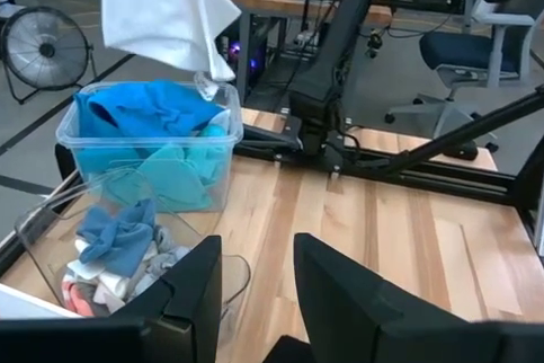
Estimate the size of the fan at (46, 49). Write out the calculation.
Real size ≈ 53.8 cm
Endpoints: (3, 62), (86, 38)
Size in pixels = √((86 - 3)² + (62 - 38)²) = 86 px
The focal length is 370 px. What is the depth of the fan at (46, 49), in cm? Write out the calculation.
Depth = focal length × real size / size in pixels = 370 × 53.8 / 86 = 231.5 cm
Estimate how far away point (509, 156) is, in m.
2.15
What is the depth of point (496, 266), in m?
0.53
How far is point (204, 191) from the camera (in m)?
0.56
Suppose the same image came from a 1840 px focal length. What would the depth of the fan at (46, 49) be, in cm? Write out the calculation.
Depth = focal length × real size / size in pixels = 1840 × 53.8 / 86 = 1151.1 cm
